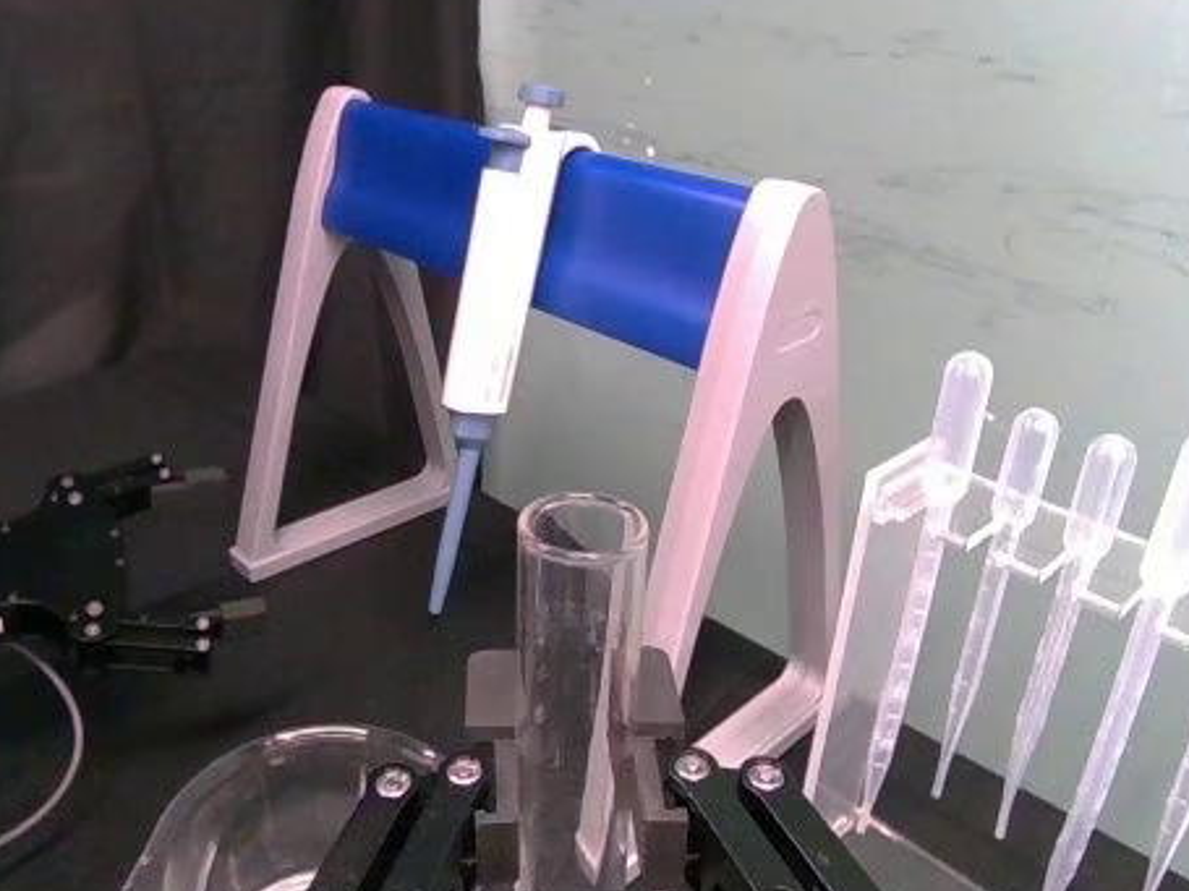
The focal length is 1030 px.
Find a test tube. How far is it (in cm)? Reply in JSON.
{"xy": [581, 672], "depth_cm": 14.2}
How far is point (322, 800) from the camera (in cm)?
33.4
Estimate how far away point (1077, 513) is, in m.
0.315
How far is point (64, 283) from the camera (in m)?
0.823
